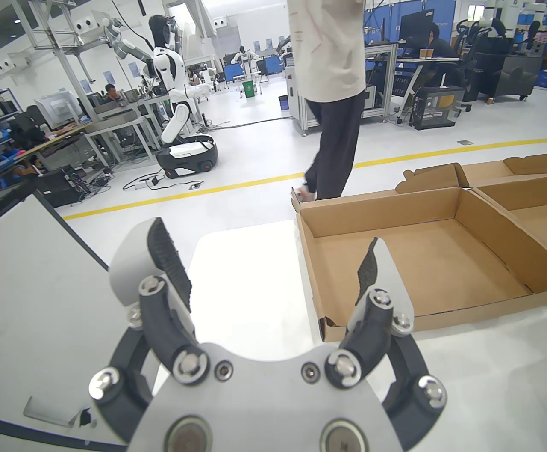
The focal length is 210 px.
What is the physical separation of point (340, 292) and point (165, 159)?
2.575m

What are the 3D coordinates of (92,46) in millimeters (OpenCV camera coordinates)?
(-2868, -3000, 3004)

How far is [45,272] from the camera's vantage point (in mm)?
369

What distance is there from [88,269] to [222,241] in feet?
1.150

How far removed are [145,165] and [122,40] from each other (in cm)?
156.2

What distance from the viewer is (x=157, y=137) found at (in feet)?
10.682

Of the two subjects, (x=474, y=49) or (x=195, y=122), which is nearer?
(x=474, y=49)

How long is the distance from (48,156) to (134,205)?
1696 millimetres

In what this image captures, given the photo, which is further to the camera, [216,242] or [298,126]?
[298,126]

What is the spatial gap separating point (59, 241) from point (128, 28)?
14.128 ft

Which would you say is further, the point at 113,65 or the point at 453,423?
the point at 113,65

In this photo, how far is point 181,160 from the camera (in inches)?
92.78

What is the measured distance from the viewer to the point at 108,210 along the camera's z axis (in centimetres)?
222.8

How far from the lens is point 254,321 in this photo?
1.046 feet

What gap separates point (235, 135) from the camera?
3.369 meters

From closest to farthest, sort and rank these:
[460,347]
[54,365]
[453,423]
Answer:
1. [453,423]
2. [460,347]
3. [54,365]

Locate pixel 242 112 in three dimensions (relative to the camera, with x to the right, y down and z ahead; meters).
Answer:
(-0.530, -2.518, 4.379)

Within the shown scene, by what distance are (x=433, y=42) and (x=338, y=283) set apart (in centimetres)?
364.9

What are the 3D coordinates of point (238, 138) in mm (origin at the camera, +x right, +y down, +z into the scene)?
(-451, -1451, 3243)

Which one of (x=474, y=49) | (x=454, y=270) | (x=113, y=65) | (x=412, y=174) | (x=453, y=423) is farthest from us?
(x=113, y=65)

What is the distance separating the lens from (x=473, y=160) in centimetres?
174.4

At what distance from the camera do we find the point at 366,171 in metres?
1.896

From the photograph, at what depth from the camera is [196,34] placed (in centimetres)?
454.3
